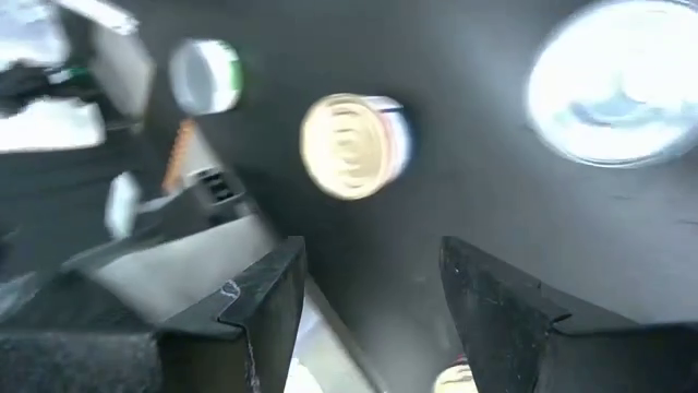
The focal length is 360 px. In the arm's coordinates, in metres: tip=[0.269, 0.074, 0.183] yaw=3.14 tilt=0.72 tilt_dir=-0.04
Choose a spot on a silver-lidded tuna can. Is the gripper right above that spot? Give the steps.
Silver-lidded tuna can: pixel (354, 132)
Going straight down, the gripper lands at: (542, 156)
Gap right in the image ≈ -0.132 m
Gap up in the image ≈ 0.007 m
Image right, in the arm's axes = (cos(yaw), sin(yaw)) = (cos(3.14), sin(3.14)) = (-1.000, 0.002)
Image up, in the arm's axes = (-sin(yaw), cos(yaw)) = (-0.002, -1.000)
Move = gap right * image right + gap up * image up = -0.132 * (-1.000, 0.002) + 0.007 * (-0.002, -1.000) = (0.132, -0.007) m
Goal = tip + move = (0.269, 0.074) + (0.132, -0.007) = (0.401, 0.067) m
Distance to move = sqrt(0.132^2 + (-0.007)^2) = 0.132 m
Lined up (within 0.02 m)? 0.132 >= 0.02, so no
